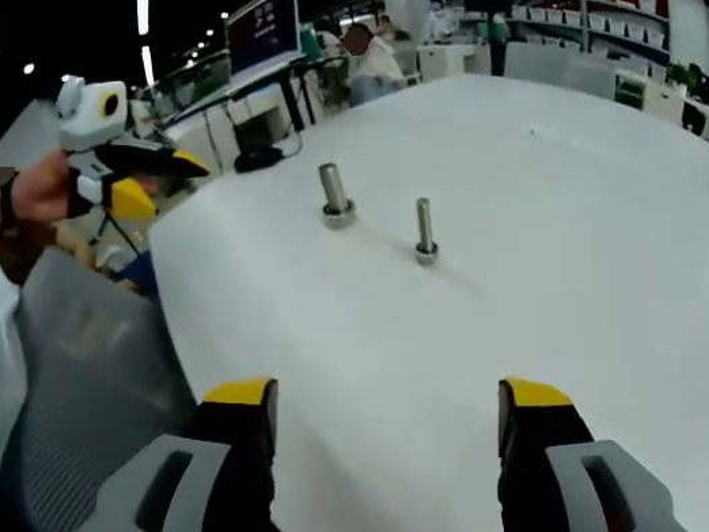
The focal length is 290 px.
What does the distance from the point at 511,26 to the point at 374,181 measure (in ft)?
15.549

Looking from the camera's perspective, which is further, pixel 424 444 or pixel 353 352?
pixel 353 352

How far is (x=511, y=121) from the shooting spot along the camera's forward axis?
0.451m

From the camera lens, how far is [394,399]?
0.549ft

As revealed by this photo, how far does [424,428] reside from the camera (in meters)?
0.149

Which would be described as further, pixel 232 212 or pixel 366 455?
pixel 232 212

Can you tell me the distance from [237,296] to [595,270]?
33.8cm

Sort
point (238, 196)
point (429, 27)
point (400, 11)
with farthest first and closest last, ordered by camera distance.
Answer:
point (429, 27) > point (400, 11) > point (238, 196)

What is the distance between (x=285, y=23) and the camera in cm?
54.8

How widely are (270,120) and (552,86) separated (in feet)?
7.117

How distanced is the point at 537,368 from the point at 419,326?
9.0 cm

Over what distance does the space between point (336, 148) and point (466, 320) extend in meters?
0.412

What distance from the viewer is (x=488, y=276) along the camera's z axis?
0.216 meters

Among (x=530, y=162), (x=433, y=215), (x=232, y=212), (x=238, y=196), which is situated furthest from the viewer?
(x=238, y=196)

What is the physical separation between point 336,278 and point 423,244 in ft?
0.269

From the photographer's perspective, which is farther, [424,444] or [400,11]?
[400,11]

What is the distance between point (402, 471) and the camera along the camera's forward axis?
5.24 inches

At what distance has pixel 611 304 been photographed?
0.160 metres

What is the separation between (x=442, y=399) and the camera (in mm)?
159

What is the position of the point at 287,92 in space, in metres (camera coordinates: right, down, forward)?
(-0.229, -0.558, 0.798)

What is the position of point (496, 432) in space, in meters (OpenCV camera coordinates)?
(0.081, 0.099, 0.134)

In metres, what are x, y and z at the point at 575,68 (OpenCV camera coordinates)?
(0.749, -0.685, 0.592)

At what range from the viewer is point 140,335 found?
25.1 cm
